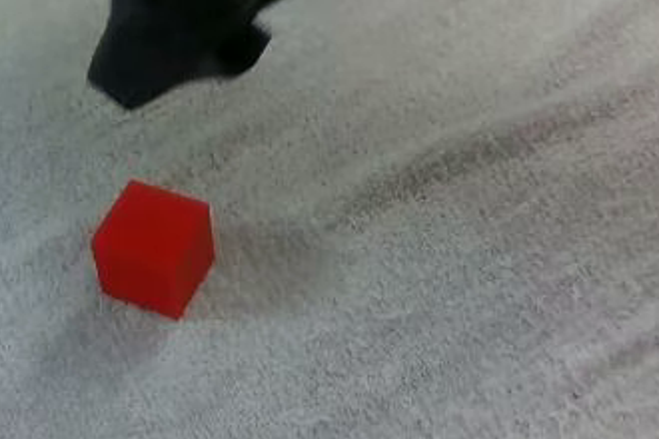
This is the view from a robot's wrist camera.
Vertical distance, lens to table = 17.1 in
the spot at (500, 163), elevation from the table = 0.0 in
